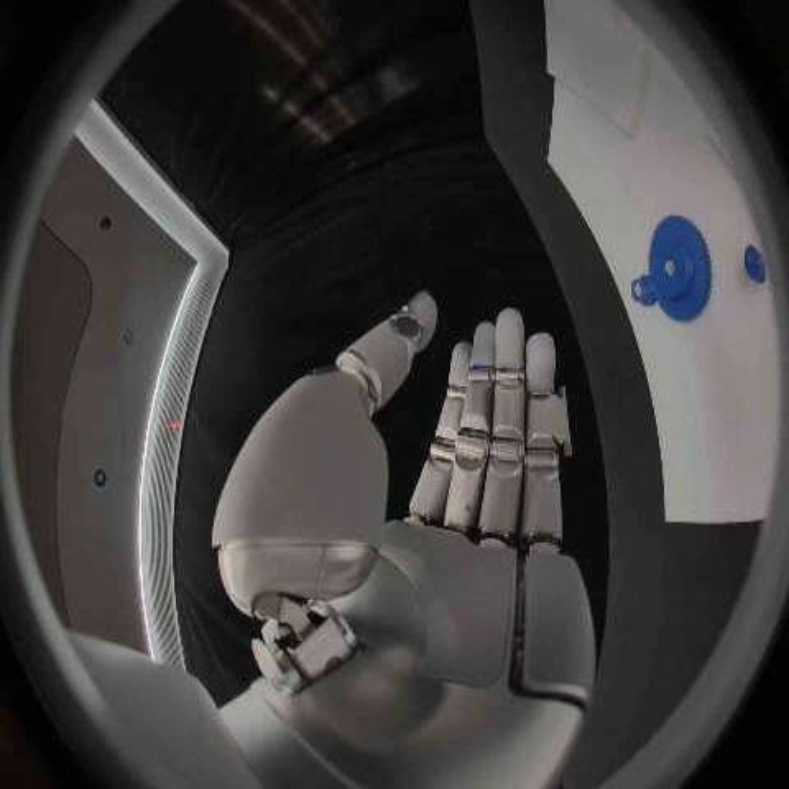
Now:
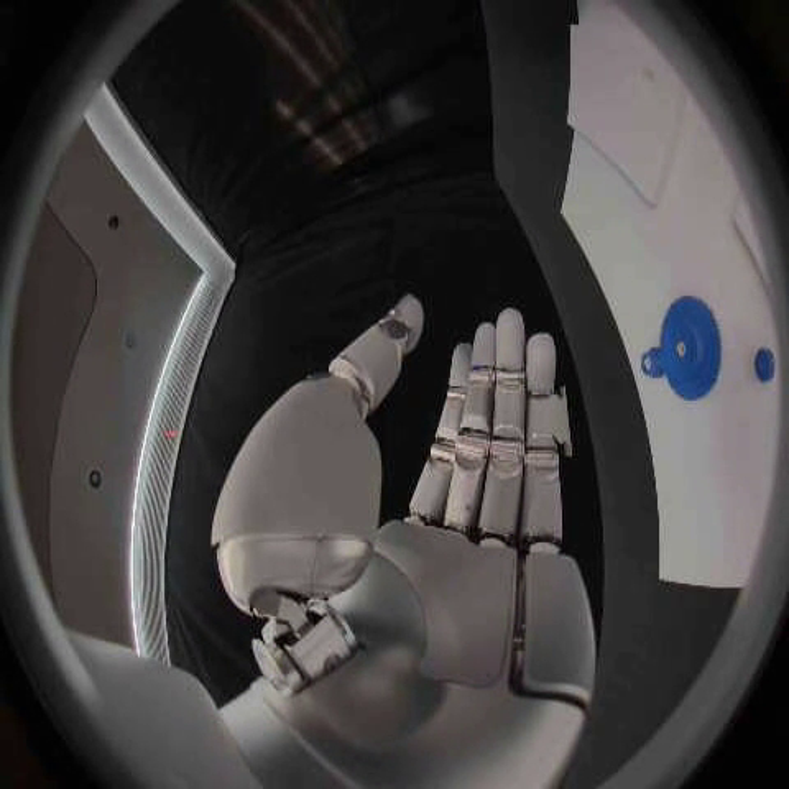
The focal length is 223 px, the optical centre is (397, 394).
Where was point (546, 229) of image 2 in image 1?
[535, 181]
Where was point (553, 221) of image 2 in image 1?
[540, 169]
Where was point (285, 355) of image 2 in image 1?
[283, 334]
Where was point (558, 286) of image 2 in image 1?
[549, 236]
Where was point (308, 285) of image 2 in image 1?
[302, 263]
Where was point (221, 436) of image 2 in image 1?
[223, 421]
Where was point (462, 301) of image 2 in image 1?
[457, 264]
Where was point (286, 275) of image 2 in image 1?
[281, 256]
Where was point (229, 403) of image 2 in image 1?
[230, 388]
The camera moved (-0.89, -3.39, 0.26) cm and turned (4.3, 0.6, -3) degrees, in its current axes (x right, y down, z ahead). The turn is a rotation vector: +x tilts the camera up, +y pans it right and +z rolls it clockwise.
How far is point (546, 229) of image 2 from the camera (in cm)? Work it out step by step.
In image 1: (535, 181)
Lens distortion: too large to triangulate
Estimated depth ≈ 31.4 cm
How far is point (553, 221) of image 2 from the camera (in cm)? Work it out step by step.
In image 1: (540, 169)
Lens distortion: too large to triangulate
Estimated depth ≈ 28.1 cm
